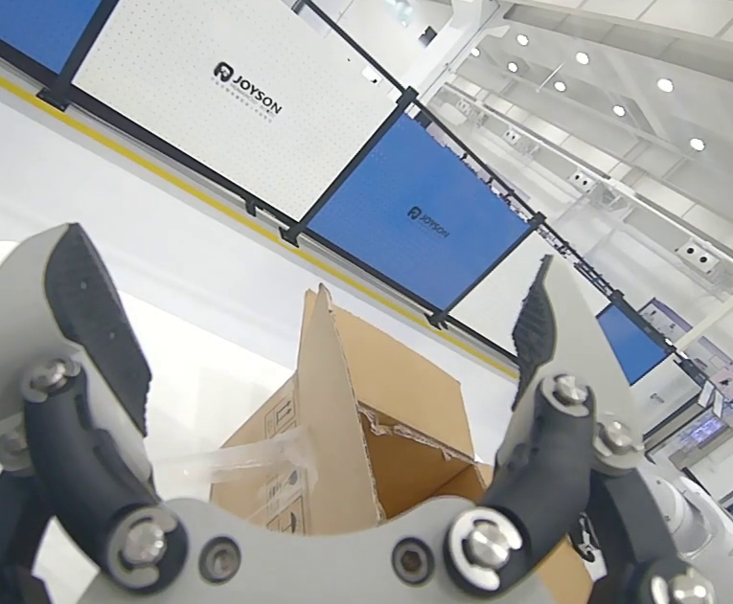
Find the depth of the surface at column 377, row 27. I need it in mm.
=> Estimated at 6214 millimeters.
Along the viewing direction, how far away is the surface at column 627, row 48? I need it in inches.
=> Somewhere near 260.2 inches.
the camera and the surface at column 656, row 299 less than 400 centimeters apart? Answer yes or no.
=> No
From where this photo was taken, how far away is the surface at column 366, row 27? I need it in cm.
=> Around 618.9 centimeters.
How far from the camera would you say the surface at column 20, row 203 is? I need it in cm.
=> About 142.2 centimeters from the camera.
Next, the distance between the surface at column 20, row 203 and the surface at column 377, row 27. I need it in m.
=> Best guess: 6.183 meters.
